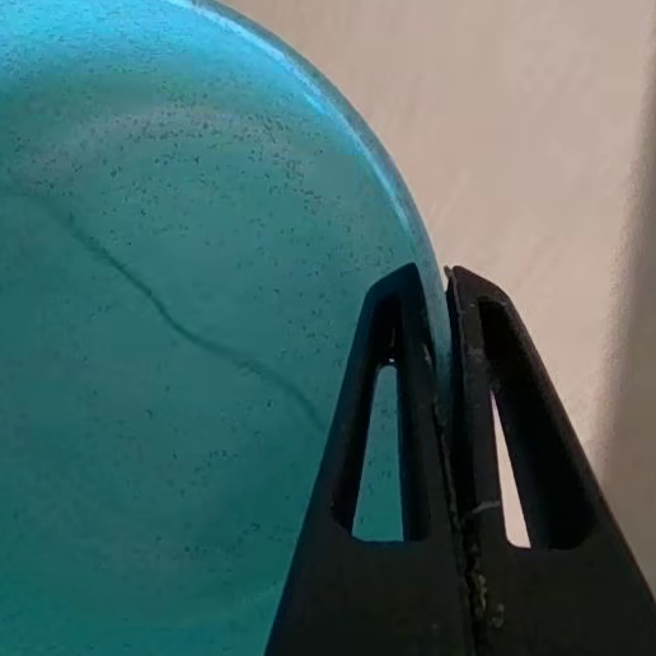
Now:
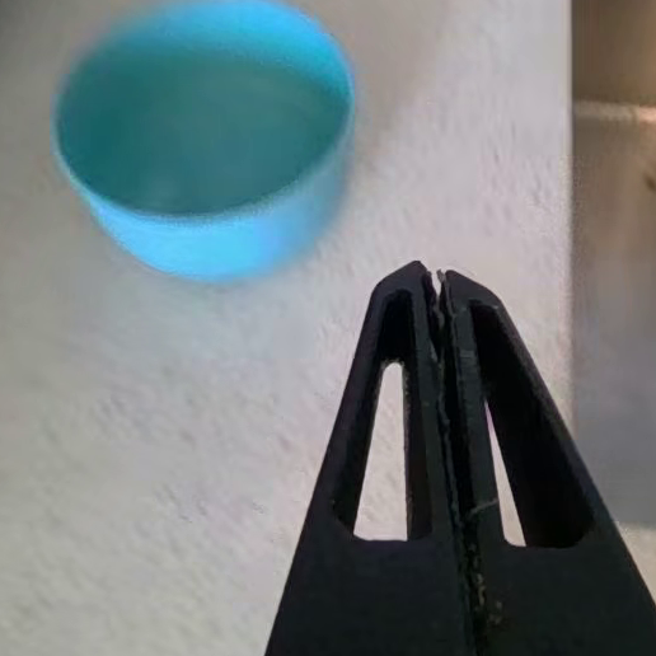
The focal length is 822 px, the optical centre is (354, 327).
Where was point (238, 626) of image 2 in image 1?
out of view
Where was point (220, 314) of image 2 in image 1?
hidden
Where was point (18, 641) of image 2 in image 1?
out of view
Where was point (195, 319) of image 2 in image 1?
hidden
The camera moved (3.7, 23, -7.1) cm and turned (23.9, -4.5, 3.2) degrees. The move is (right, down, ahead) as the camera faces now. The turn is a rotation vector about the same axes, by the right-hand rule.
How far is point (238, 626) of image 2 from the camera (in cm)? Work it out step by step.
Match in image 1: out of view, so can't triangulate
Estimated depth ≈ 25.9 cm
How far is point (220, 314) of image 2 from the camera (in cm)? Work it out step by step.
Match in image 1: hidden, so can't triangulate
Estimated depth ≈ 31.1 cm
